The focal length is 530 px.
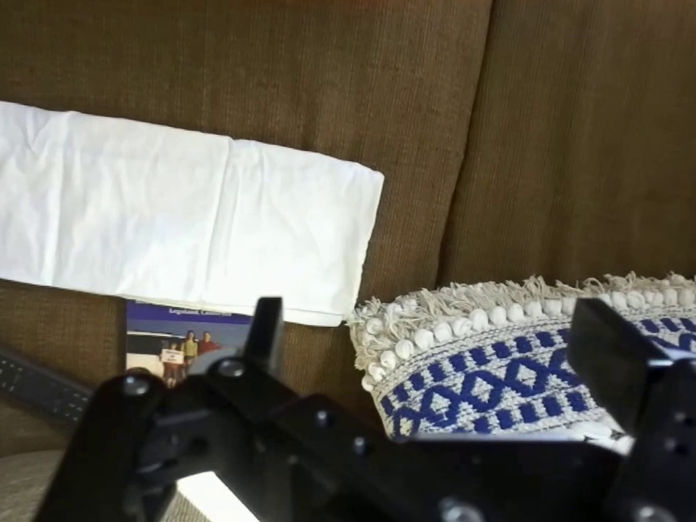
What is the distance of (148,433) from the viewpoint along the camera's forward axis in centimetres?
9.4

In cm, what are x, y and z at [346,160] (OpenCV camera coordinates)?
(-0.2, -10.6, 55.9)

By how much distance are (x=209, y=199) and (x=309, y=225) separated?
108 mm

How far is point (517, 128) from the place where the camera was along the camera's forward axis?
1.917 ft

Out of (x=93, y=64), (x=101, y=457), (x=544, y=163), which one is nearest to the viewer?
(x=101, y=457)

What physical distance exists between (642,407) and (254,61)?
0.489m

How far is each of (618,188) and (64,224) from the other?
0.597m

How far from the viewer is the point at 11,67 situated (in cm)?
51.1

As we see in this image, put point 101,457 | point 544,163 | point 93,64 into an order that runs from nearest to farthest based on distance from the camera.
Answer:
point 101,457 < point 93,64 < point 544,163

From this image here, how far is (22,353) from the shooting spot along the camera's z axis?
56.2 cm

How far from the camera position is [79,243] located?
1.762 ft

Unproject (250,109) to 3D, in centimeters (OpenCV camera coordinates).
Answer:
(-9.9, -15.4, 53.6)

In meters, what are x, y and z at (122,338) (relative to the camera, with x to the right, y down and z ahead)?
(-0.246, 0.084, 0.568)

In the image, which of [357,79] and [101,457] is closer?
[101,457]

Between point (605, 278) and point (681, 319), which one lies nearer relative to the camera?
point (681, 319)

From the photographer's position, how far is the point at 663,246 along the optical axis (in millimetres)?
626

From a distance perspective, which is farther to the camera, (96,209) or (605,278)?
(605,278)

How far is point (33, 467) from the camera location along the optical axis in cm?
55.5

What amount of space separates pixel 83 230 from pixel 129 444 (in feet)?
1.668

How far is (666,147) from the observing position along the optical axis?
605 mm

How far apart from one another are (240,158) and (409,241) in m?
0.203

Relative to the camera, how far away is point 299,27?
1.727 feet
